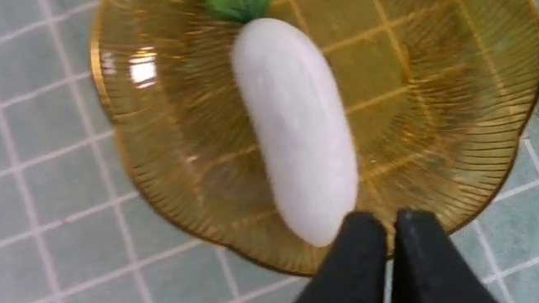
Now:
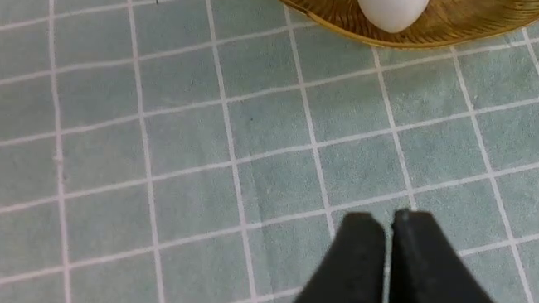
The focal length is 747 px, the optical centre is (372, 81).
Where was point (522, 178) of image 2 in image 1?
out of view
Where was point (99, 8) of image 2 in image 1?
[4, 241]
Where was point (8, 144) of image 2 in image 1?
out of view
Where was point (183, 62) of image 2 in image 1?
[105, 293]
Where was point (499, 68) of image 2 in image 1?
hidden
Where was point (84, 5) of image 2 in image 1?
out of view
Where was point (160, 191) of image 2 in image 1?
out of view
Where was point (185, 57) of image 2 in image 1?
[106, 287]
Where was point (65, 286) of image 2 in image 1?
out of view
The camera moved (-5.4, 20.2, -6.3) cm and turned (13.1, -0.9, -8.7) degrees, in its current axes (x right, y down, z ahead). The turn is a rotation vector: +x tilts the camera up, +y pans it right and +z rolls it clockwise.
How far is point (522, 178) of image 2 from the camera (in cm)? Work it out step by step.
In image 1: out of view, so can't triangulate
Depth ≈ 42.7 cm
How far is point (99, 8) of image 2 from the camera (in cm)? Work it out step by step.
In image 1: (4, 241)
Lens distortion: small
Corrected for the turn = (4, 241) rotated by (-13.1, 0.9, 8.7) degrees = (-41, 367)
Shift in y = 367 - 8 = 359 px
Pixels from centre = 367 - 81 = 286 px
Depth = (focal length * move down - pixels from centre * move ahead) / shift = (747 * 20.2 - 286 * (-6.3)) / 359 = (15089.4 - (-1801.8)) / 359 = 16891.2 / 359 = 47.1 cm
